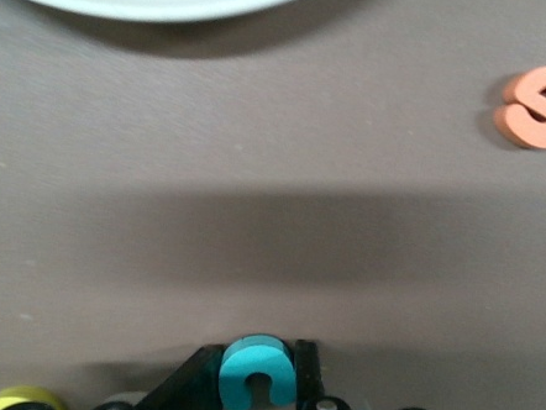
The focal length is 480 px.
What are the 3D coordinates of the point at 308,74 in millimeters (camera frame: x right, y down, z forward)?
(11, -41, 150)

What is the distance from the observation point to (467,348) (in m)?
0.167

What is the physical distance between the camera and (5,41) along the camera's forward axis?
14.3 centimetres

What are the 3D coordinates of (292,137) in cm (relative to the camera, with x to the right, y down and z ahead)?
(0.6, -2.2, 15.3)

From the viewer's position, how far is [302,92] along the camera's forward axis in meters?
0.151

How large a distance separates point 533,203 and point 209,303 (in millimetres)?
115

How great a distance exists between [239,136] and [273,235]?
3.4 centimetres

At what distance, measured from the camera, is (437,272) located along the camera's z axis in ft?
0.533

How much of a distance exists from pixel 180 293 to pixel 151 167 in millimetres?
42

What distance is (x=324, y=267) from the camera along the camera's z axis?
159 millimetres

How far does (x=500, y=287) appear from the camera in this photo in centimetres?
16.5

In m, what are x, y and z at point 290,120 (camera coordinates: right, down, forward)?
(0.006, -0.027, 0.152)

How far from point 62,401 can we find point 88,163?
79 millimetres

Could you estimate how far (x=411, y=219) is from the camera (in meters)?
0.159

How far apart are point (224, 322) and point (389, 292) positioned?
0.056m

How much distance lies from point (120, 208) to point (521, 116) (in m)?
0.131

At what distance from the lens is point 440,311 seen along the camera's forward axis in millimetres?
165

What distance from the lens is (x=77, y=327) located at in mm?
156
